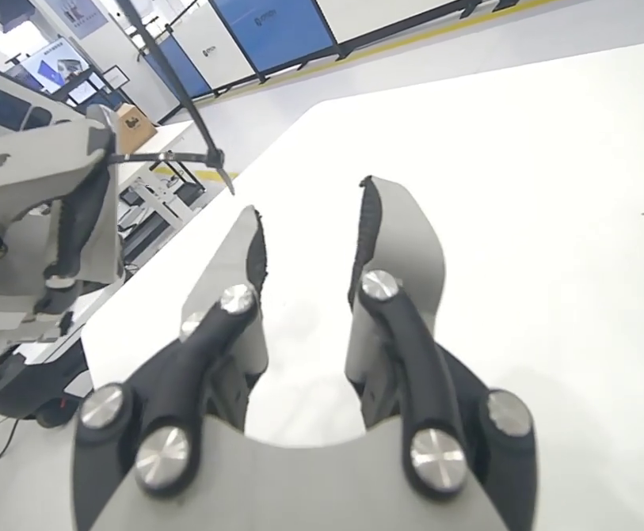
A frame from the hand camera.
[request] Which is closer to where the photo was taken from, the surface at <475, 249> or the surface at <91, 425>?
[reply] the surface at <91, 425>
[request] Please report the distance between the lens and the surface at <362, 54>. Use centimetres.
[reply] 275 centimetres
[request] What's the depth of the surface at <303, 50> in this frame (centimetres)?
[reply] 324 centimetres
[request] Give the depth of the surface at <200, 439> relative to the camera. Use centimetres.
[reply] 7 centimetres
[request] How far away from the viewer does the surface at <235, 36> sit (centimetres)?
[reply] 352 centimetres
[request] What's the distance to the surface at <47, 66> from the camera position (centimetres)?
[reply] 335 centimetres
